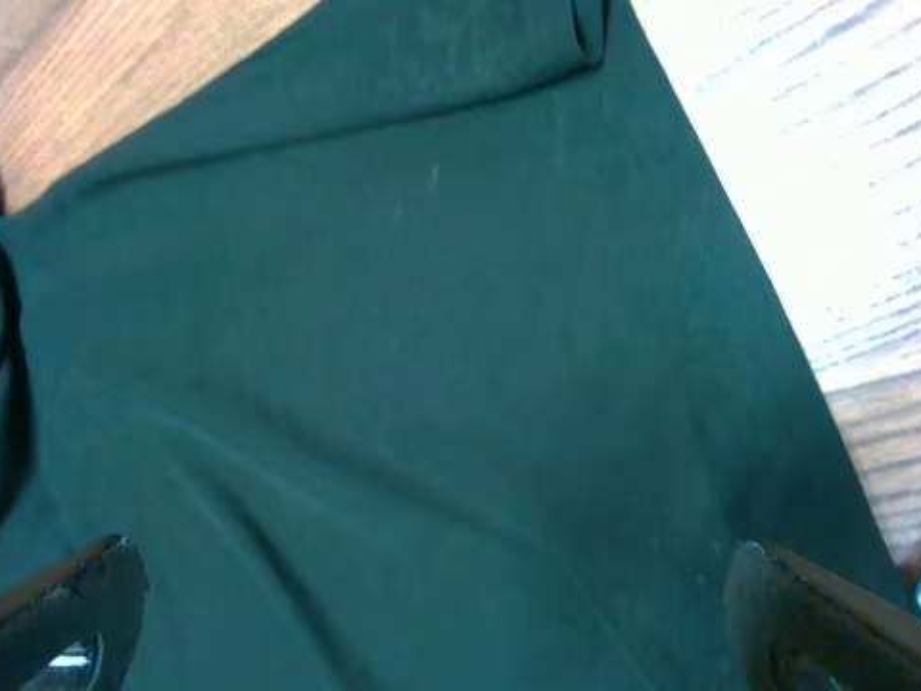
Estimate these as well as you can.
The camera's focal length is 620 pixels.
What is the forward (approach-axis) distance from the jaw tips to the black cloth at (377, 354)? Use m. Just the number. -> 0.19
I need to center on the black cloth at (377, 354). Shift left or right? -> left
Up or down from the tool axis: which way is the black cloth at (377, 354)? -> down
